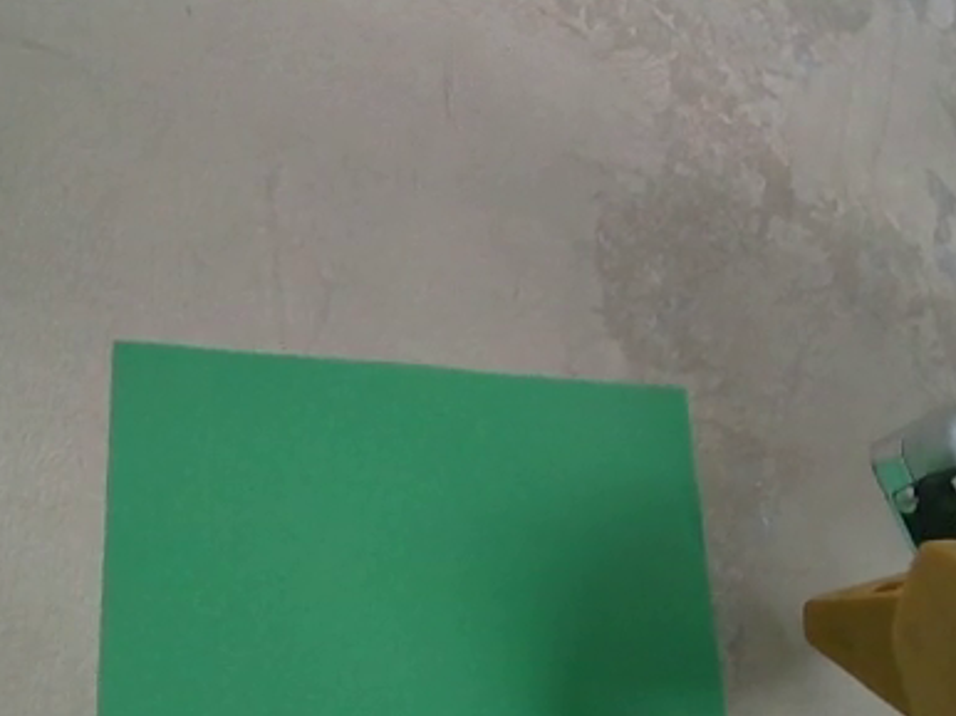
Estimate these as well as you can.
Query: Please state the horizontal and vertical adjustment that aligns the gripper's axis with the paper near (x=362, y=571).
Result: left 1.1cm / down 11.1cm
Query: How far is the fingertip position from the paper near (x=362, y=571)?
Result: 16.0cm
